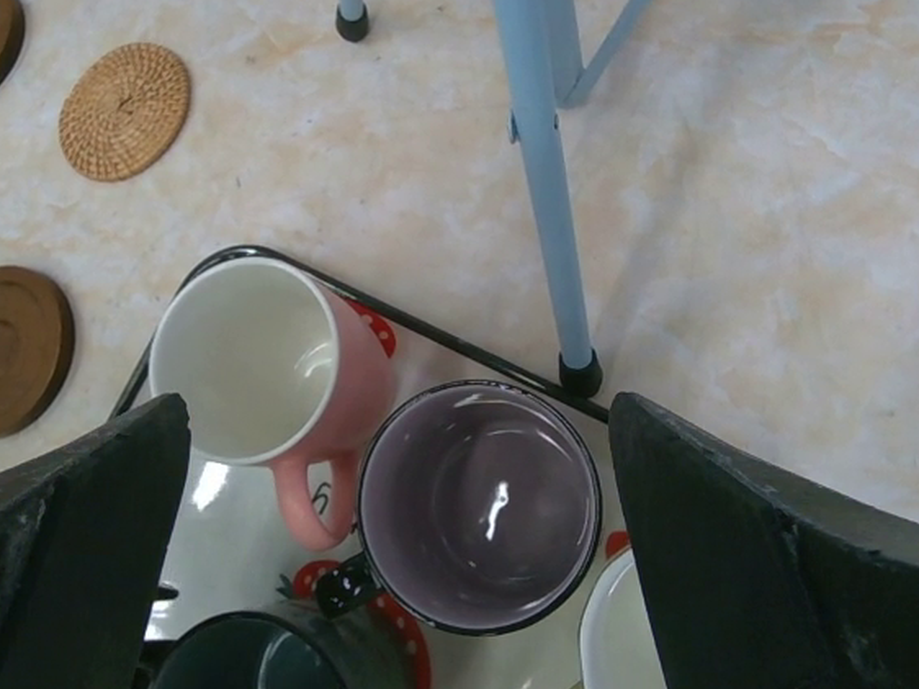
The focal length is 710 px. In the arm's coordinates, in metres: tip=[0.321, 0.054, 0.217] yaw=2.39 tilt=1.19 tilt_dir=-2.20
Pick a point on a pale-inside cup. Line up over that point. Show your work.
Pale-inside cup: pixel (246, 342)
Going straight down, the gripper lands at: (523, 477)
Gap right in the picture ≈ -0.115 m
Gap up in the picture ≈ 0.058 m
Picture right, in the arm's axes = (cos(yaw), sin(yaw)) = (cos(2.39), sin(2.39)) = (-0.731, 0.683)
Picture up, in the arm's axes = (-sin(yaw), cos(yaw)) = (-0.683, -0.731)
Move = gap right × picture right + gap up × picture up = -0.115 × (-0.731, 0.683) + 0.058 × (-0.683, -0.731) = (0.044, -0.121) m
Goal = tip + move = (0.321, 0.054) + (0.044, -0.121) = (0.365, -0.067) m
Distance to move = √(0.044² + (-0.121)²) = 0.129 m
Already lined up (within 0.02 m)? 0.129 ≥ 0.02, so no
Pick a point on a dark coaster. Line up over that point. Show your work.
Dark coaster: pixel (0, 347)
Going straight down, the gripper lands at: (523, 477)
Gap right in the picture ≈ -0.324 m
Gap up in the picture ≈ 0.085 m
Picture right, in the arm's axes = (cos(yaw), sin(yaw)) = (cos(2.39), sin(2.39)) = (-0.731, 0.683)
Picture up, in the arm's axes = (-sin(yaw), cos(yaw)) = (-0.683, -0.731)
Move = gap right × picture right + gap up × picture up = -0.324 × (-0.731, 0.683) + 0.085 × (-0.683, -0.731) = (0.179, -0.283) m
Goal = tip + move = (0.321, 0.054) + (0.179, -0.283) = (0.500, -0.229) m
Distance to move = √(0.179² + (-0.283)²) = 0.335 m
Already lined up (within 0.02 m)? 0.335 ≥ 0.02, so no
